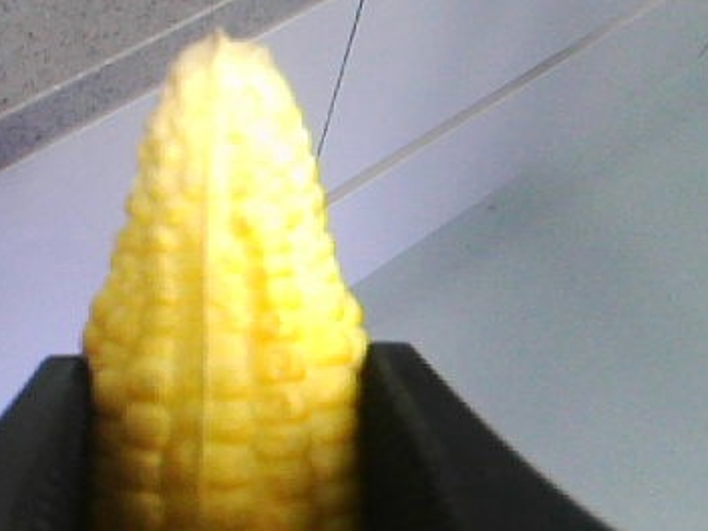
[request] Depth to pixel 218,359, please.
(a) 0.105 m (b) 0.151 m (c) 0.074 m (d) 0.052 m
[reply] a
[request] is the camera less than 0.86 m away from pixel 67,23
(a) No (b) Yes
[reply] b
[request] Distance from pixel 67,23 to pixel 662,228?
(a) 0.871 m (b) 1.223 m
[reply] b
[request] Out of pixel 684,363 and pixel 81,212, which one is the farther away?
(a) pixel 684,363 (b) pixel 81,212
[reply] a
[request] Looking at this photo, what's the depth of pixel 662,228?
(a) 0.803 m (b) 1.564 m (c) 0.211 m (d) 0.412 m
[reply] b
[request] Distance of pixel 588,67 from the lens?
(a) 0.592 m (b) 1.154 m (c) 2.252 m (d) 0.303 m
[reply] b
